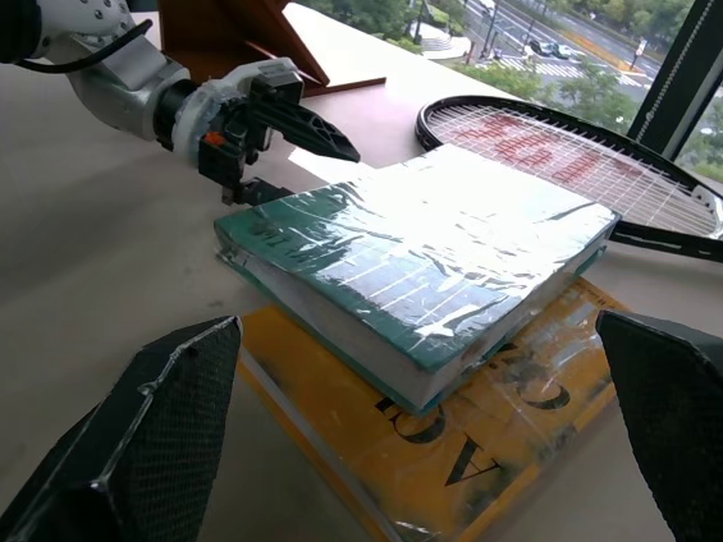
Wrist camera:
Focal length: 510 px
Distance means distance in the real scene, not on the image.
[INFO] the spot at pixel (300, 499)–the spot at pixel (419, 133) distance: 15.7 in
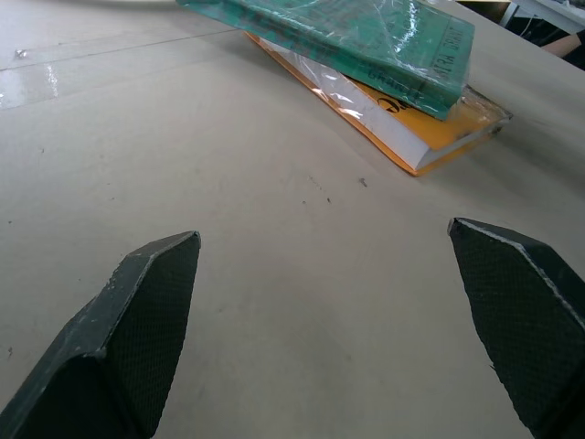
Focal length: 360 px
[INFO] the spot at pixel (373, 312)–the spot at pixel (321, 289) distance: 1.0 in
